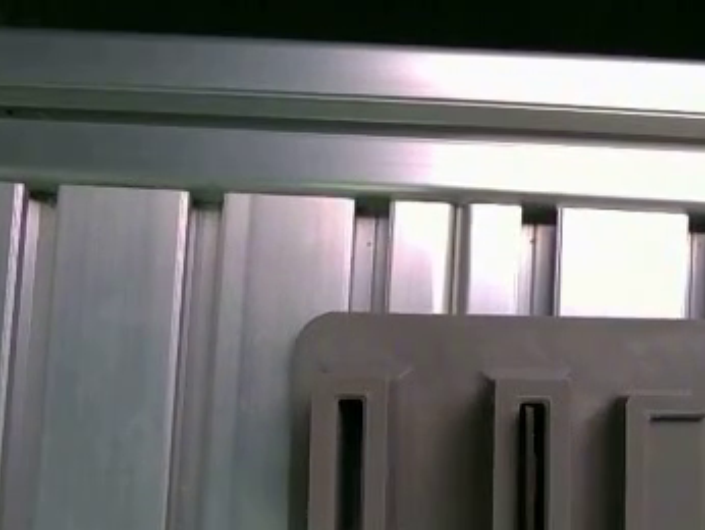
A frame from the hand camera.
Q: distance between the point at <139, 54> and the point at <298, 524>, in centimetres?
11.6 cm
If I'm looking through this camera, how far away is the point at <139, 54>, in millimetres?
203 mm
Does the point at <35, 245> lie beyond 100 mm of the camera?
yes
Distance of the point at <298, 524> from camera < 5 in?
no
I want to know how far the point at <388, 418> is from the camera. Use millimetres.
161 mm
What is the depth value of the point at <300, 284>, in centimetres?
19.1 cm
